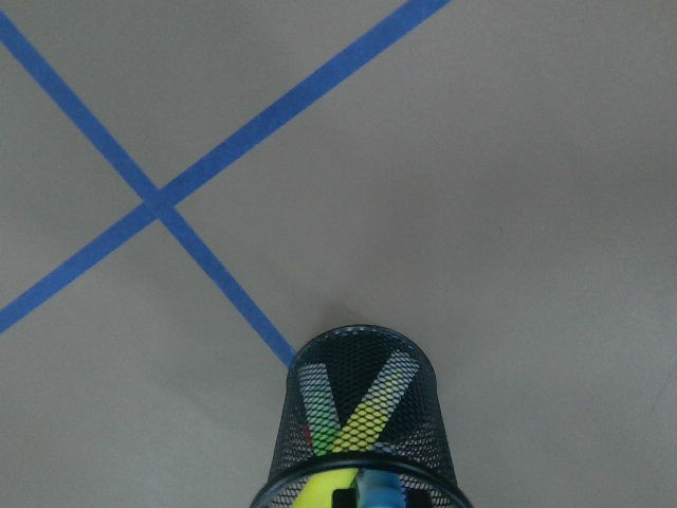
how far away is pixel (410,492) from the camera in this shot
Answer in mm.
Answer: 172
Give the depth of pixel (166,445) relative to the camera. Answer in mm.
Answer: 291
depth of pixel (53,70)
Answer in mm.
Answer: 213
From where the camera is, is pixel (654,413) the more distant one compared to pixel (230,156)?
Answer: yes
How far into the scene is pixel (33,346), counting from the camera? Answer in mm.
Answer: 268
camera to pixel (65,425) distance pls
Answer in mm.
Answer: 288
